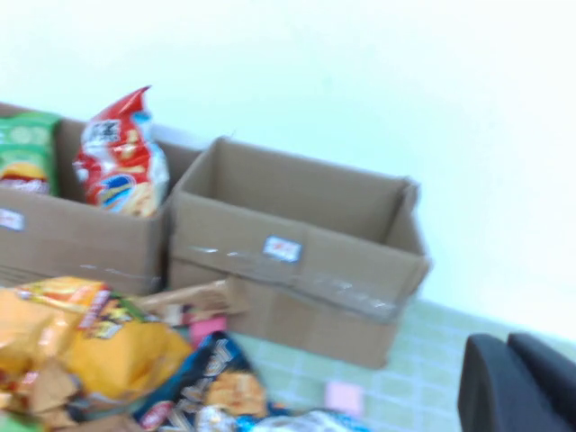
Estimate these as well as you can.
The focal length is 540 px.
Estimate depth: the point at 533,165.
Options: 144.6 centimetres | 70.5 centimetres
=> 70.5 centimetres
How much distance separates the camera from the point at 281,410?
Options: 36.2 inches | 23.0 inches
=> 23.0 inches
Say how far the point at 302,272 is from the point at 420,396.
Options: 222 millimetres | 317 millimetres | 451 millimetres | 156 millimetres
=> 222 millimetres
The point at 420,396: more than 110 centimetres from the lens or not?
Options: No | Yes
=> No
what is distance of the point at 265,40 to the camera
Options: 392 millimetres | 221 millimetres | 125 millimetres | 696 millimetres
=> 696 millimetres
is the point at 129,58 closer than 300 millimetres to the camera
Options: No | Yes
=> No
